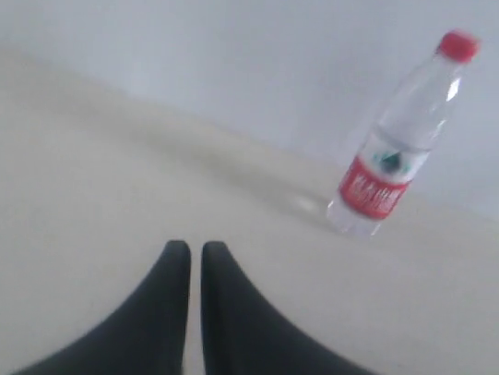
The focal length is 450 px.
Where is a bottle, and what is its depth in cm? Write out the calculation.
Pixel: (399, 143)
Opposite edges: (347, 231), (464, 33)
Span in pixels = sqrt((464 - 347)**2 + (231 - 33)**2) = 230 px
Real span ~ 24.9 cm
Depth = focal length * real span / span in pixels = 450 * 24.9 / 230 = 48.7 cm
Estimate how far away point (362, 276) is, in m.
0.51
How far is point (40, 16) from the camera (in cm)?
68.0
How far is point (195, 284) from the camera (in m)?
0.10
